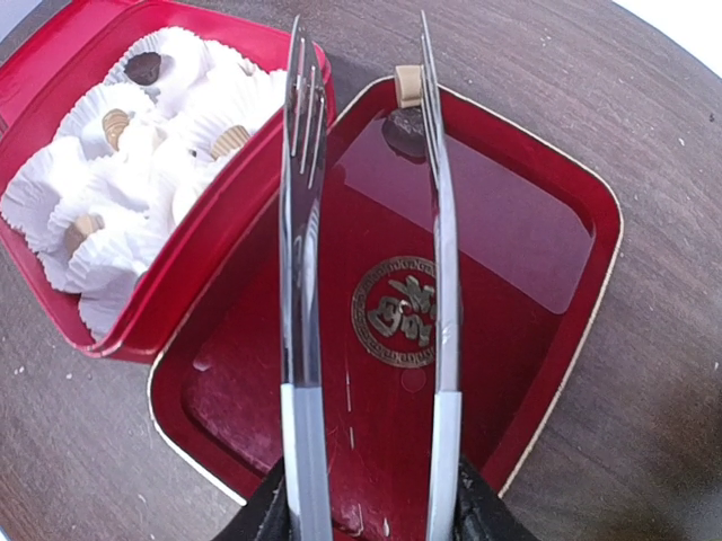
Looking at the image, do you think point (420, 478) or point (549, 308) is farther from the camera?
point (549, 308)

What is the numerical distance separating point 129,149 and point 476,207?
0.212m

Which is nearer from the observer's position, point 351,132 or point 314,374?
point 314,374

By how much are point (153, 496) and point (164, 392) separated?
6.4cm

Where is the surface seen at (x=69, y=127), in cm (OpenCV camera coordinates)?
(-21.6, -10.2, 20.6)

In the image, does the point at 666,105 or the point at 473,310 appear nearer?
the point at 473,310

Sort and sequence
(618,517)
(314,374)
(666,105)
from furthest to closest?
(666,105)
(618,517)
(314,374)

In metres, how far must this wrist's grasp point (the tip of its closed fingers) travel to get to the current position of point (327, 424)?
0.084

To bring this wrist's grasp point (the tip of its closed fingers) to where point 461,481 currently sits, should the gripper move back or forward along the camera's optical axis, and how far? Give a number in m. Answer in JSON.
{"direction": "back", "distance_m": 0.018}

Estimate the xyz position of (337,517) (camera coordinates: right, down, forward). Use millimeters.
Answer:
(-14, 120, 157)

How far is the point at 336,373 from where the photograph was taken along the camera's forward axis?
17.9 centimetres

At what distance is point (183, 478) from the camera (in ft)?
0.535

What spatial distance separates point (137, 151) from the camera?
7.74 inches

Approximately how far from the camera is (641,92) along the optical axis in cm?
23.7

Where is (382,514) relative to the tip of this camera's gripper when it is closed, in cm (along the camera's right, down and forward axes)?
(0.6, 6.4, 6.6)

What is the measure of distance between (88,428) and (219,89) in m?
0.220

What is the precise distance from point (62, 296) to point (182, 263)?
8.6cm

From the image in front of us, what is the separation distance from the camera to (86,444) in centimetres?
16.6

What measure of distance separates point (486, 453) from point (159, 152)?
9.44 inches

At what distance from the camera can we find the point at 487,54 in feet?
0.794

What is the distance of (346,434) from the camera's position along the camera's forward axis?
0.557 feet

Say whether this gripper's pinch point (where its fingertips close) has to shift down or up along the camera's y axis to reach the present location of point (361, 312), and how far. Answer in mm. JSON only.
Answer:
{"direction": "up", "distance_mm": 33}

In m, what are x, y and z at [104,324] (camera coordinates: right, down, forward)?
(-0.140, 0.030, 0.170)

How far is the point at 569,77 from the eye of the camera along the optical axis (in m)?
0.237

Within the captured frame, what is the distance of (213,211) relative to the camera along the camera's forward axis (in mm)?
152

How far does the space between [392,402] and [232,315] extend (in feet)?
0.298

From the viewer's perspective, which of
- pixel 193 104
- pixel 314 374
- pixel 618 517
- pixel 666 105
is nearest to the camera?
pixel 314 374
